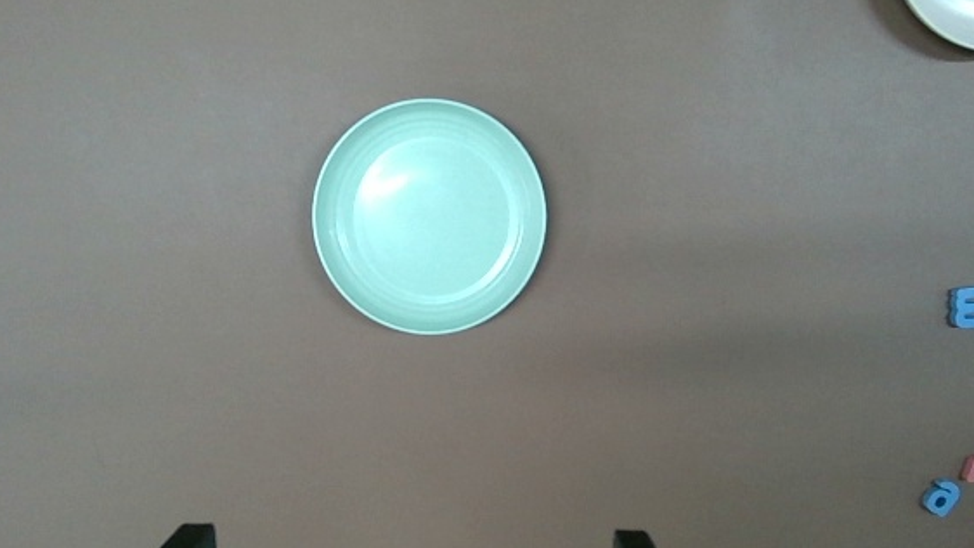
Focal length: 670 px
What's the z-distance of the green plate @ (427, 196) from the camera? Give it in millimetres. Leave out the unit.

590

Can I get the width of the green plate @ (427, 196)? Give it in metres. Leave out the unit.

0.199

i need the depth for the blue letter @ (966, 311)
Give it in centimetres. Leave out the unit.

59.9

